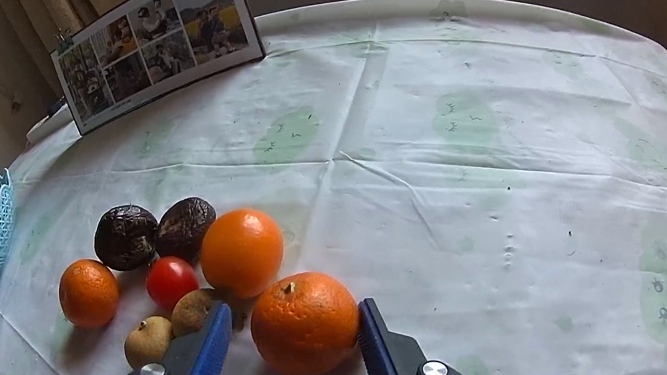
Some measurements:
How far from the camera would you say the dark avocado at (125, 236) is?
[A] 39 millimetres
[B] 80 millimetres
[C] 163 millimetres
C
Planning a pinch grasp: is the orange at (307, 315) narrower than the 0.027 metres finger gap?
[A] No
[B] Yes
A
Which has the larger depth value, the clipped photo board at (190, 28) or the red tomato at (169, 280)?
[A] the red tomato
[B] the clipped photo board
B
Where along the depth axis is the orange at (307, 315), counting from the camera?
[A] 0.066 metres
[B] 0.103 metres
B
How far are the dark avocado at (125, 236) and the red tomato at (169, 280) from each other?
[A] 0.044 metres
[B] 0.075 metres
A
